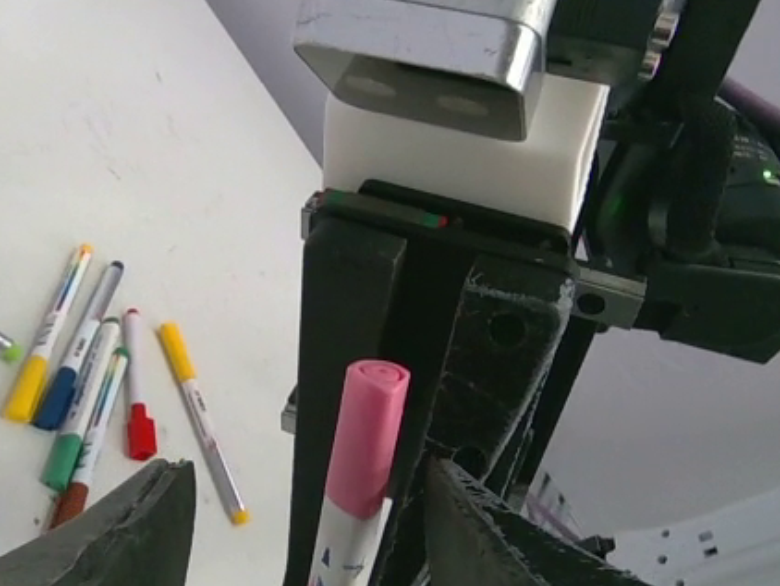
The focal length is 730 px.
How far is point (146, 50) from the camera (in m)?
0.637
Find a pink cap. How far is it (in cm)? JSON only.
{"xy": [361, 457], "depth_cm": 14.1}
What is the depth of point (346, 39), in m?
0.119
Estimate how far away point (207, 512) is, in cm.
44.6
